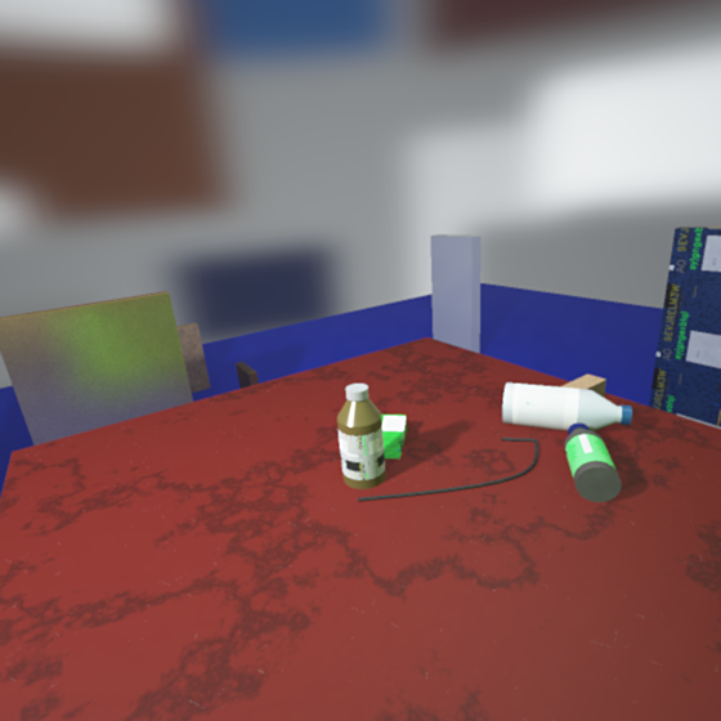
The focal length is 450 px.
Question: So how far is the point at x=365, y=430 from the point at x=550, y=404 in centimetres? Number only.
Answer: 31

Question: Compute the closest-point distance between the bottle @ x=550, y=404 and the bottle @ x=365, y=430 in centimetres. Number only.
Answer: 22

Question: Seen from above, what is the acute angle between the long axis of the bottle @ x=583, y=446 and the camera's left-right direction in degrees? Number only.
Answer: 75

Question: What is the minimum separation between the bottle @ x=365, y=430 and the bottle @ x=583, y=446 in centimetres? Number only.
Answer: 25

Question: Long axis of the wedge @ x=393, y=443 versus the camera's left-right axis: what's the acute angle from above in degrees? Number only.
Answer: 78

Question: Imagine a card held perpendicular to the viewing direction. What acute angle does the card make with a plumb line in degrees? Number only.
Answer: 19

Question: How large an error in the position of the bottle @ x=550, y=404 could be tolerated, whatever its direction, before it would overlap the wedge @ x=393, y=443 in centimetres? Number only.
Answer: 16

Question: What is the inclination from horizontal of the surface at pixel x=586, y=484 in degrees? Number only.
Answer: 90

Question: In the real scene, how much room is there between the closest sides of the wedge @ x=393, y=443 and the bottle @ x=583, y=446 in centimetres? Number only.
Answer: 24

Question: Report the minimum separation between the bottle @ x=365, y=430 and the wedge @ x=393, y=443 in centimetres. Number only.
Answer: 2

